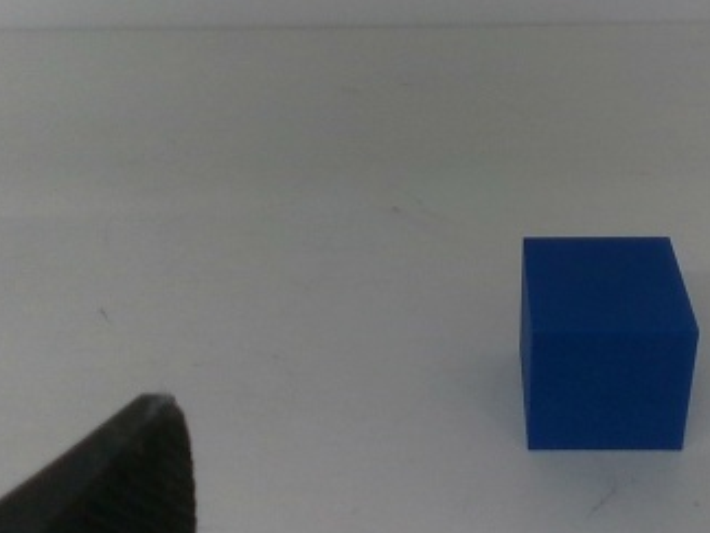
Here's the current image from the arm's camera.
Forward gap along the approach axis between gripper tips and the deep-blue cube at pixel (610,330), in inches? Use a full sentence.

Ignoring sideways offset, the deep-blue cube at pixel (610,330) is ahead of the fingertips along the gripper's pointing direction by 6.5 inches.

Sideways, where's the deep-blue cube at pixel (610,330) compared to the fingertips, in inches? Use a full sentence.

The left/right gap between the gripper fingers and the deep-blue cube at pixel (610,330) measures 1.7 inches right.

